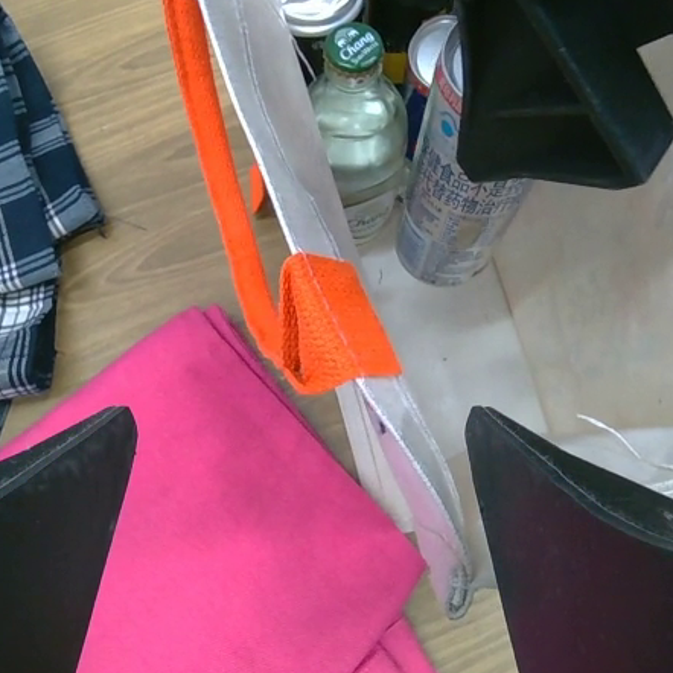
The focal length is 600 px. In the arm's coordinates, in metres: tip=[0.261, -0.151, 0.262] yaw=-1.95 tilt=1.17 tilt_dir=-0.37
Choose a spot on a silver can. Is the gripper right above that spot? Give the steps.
Silver can: pixel (452, 224)
Where the gripper would land: (322, 486)
Gap right in the image ≈ 0.063 m
Gap up in the image ≈ 0.106 m
Image right, in the arm's axes = (cos(yaw), sin(yaw)) = (cos(-1.95), sin(-1.95)) = (-0.370, -0.929)
Image up, in the arm's axes = (-sin(yaw), cos(yaw)) = (0.929, -0.370)
Move = gap right × image right + gap up × image up = 0.063 × (-0.370, -0.929) + 0.106 × (0.929, -0.370) = (0.075, -0.098) m
New position = tip + move = (0.261, -0.151) + (0.075, -0.098) = (0.336, -0.249) m
Length of the move = √(0.075² + (-0.098)²) = 0.123 m
Lined up (within 0.02 m)? 0.123 ≥ 0.02, so no
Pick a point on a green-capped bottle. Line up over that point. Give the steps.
Green-capped bottle: pixel (358, 107)
Where the gripper would land: (322, 486)
Gap right in the image ≈ 0.022 m
Gap up in the image ≈ 0.172 m
Image right, in the arm's axes = (cos(yaw), sin(yaw)) = (cos(-1.95), sin(-1.95)) = (-0.370, -0.929)
Image up, in the arm's axes = (-sin(yaw), cos(yaw)) = (0.929, -0.370)
Move = gap right × image right + gap up × image up = 0.022 × (-0.370, -0.929) + 0.172 × (0.929, -0.370) = (0.152, -0.084) m
New position = tip + move = (0.261, -0.151) + (0.152, -0.084) = (0.413, -0.235) m
Length of the move = √(0.152² + (-0.084)²) = 0.174 m
Lined up already (within 0.02 m)? 0.174 ≥ 0.02, so no
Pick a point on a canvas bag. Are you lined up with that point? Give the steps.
Canvas bag: pixel (513, 340)
Where the gripper would land: (322, 486)
Gap right in the image ≈ 0.130 m
Gap up in the image ≈ 0.097 m
Image right, in the arm's axes = (cos(yaw), sin(yaw)) = (cos(-1.95), sin(-1.95)) = (-0.370, -0.929)
Image up, in the arm's axes = (-sin(yaw), cos(yaw)) = (0.929, -0.370)
Move = gap right × image right + gap up × image up = 0.130 × (-0.370, -0.929) + 0.097 × (0.929, -0.370) = (0.042, -0.157) m
New position = tip + move = (0.261, -0.151) + (0.042, -0.157) = (0.303, -0.308) m
Length of the move = √(0.042² + (-0.157)²) = 0.163 m
Lined up (within 0.02 m)? 0.163 ≥ 0.02, so no
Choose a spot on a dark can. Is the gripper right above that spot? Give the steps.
Dark can: pixel (405, 0)
Where the gripper would land: (322, 486)
Gap right in the image ≈ 0.048 m
Gap up in the image ≈ 0.239 m
Image right, in the arm's axes = (cos(yaw), sin(yaw)) = (cos(-1.95), sin(-1.95)) = (-0.370, -0.929)
Image up, in the arm's axes = (-sin(yaw), cos(yaw)) = (0.929, -0.370)
Move = gap right × image right + gap up × image up = 0.048 × (-0.370, -0.929) + 0.239 × (0.929, -0.370) = (0.204, -0.133) m
New position = tip + move = (0.261, -0.151) + (0.204, -0.133) = (0.465, -0.284) m
Length of the move = √(0.204² + (-0.133)²) = 0.244 m
Lined up (within 0.02 m)? 0.244 ≥ 0.02, so no
